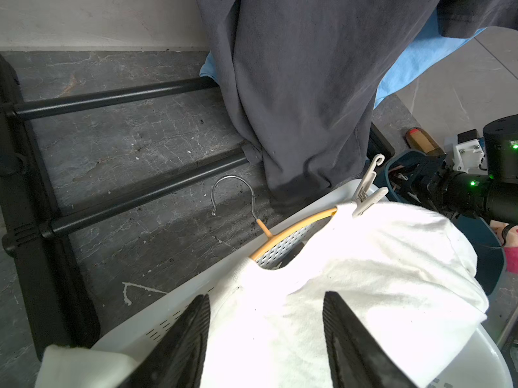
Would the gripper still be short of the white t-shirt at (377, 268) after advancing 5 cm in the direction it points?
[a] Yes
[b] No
a
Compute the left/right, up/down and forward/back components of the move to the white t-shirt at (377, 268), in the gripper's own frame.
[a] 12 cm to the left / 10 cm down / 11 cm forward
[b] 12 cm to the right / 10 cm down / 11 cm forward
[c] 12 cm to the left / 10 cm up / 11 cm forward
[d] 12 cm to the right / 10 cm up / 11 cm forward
b
